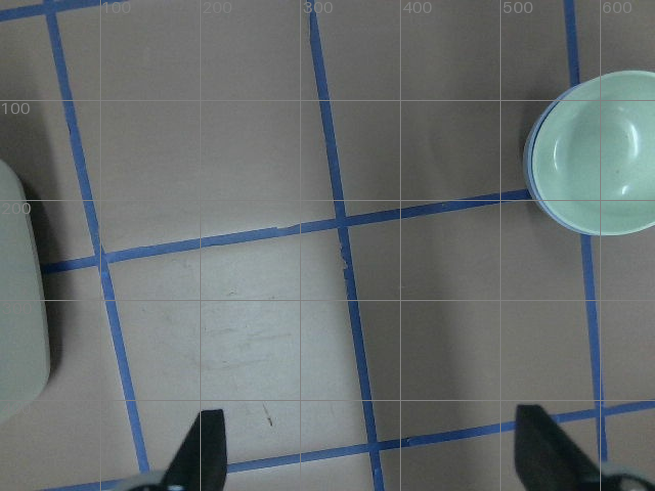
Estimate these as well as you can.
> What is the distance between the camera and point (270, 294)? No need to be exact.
478 mm.
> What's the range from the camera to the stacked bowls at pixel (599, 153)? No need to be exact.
447 mm.
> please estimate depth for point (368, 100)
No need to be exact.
456 mm.
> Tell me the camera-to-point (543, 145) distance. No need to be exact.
441 mm.
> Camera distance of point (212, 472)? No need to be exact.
129 mm.
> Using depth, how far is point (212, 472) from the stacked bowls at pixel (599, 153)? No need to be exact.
452 mm.
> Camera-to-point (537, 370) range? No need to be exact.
491 mm.
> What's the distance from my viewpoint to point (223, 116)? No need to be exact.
456 mm.
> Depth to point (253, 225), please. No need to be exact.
469 mm.
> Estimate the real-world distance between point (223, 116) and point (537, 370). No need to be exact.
408 mm.
